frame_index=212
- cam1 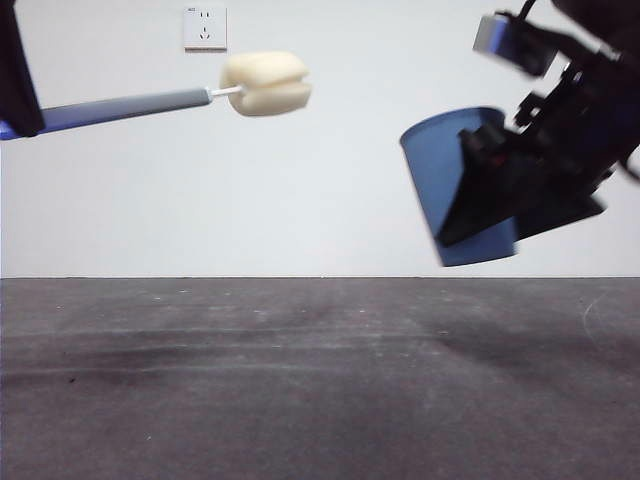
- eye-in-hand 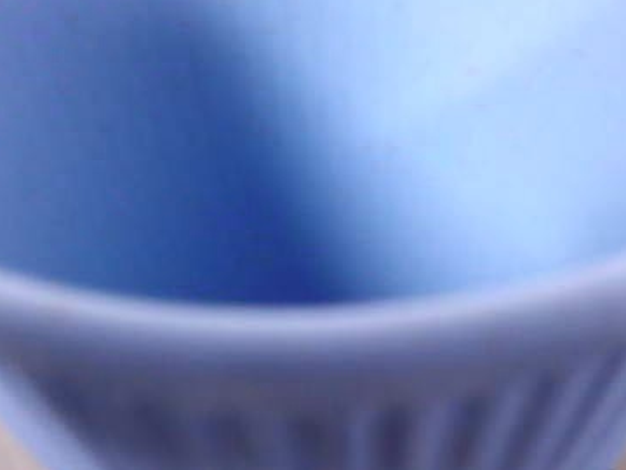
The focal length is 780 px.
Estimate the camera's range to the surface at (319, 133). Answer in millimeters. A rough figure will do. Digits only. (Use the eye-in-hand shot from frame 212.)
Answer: 128
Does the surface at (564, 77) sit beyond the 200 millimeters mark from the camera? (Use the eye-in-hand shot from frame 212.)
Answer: Nope
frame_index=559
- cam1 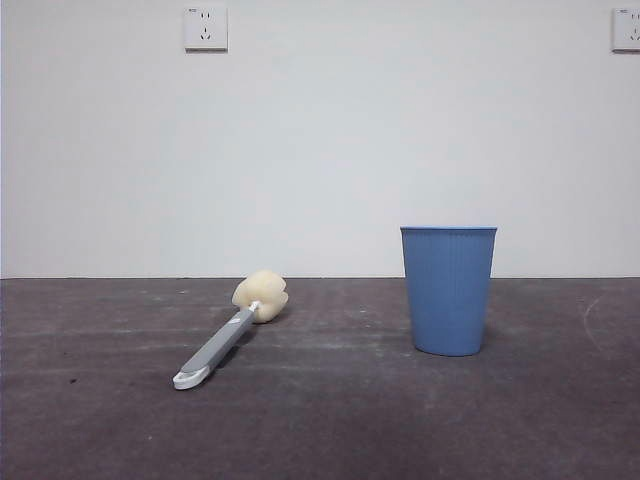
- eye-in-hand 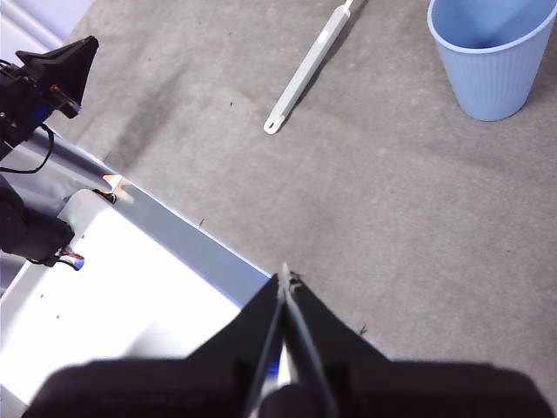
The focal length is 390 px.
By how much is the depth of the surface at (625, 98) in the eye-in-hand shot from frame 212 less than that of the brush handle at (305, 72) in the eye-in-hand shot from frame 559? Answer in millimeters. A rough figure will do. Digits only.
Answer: 347
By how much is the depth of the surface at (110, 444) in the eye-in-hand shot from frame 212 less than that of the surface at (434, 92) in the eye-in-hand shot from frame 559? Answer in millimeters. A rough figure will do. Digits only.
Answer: 301
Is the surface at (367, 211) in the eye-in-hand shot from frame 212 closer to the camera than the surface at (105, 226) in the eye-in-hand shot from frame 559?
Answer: Yep
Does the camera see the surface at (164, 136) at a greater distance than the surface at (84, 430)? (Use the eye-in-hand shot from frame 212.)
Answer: Yep
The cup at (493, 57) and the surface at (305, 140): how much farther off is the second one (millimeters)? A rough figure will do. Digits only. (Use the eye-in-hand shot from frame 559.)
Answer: 165
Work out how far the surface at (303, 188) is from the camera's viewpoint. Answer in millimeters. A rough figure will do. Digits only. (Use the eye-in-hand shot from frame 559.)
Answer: 408
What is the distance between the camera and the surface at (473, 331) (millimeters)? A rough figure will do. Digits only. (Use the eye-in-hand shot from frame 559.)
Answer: 298
